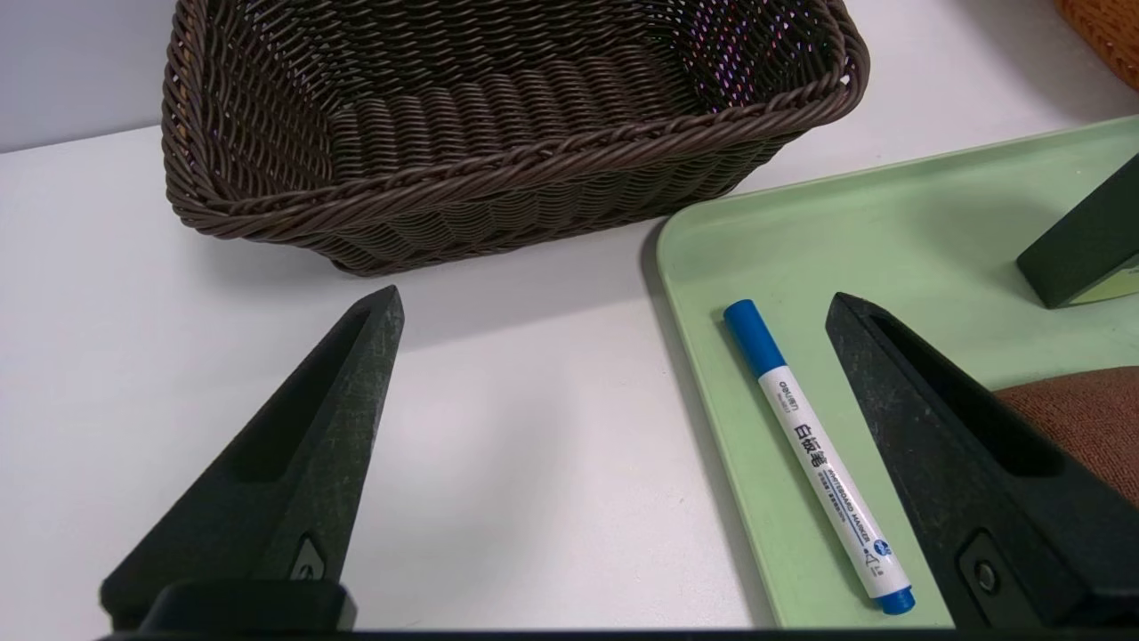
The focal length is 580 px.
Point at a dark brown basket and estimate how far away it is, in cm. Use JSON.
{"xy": [401, 134], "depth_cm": 35.2}
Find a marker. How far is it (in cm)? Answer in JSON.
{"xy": [844, 506], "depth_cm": 23.5}
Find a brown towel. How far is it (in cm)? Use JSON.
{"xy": [1081, 406], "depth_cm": 21.8}
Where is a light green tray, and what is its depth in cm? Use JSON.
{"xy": [903, 234], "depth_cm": 31.4}
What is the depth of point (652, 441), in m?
0.270
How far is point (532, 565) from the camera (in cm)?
24.8
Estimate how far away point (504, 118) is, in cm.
35.5
